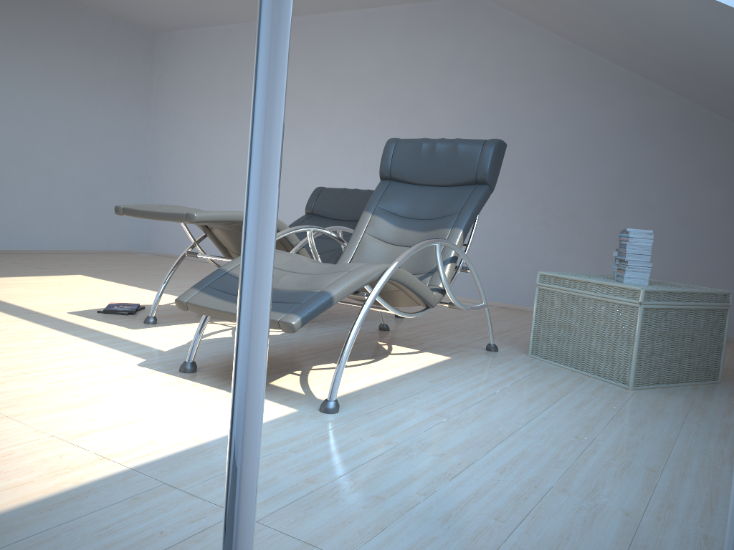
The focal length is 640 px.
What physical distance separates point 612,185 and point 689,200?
0.62 m

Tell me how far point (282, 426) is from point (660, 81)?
14.5ft

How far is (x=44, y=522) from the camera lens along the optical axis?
1.42 metres

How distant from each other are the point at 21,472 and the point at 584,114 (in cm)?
521

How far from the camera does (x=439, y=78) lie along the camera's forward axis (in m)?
6.31

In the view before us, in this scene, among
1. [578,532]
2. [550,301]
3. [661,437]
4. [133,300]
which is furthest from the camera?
[133,300]

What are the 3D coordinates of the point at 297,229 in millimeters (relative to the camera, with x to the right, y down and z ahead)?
(-364, -237, 3310)

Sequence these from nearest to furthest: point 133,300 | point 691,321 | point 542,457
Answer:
1. point 542,457
2. point 691,321
3. point 133,300

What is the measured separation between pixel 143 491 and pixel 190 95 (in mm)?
7325

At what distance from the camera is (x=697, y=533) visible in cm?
164

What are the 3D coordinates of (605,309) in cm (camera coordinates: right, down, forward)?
(124, 18, 331)

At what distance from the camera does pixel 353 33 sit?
6.82 meters

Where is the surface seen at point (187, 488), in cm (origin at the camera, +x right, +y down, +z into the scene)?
(-47, 55, 165)

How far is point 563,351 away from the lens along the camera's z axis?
3.57 meters

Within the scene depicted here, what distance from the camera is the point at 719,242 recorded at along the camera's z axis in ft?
16.7

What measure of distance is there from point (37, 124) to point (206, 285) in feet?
19.0

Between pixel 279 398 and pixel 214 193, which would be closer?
pixel 279 398

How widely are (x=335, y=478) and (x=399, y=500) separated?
21cm

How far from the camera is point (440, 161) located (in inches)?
147

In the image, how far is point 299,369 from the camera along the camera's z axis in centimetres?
300

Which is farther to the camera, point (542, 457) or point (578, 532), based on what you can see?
point (542, 457)

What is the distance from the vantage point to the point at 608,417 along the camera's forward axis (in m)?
2.64

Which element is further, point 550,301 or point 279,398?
point 550,301
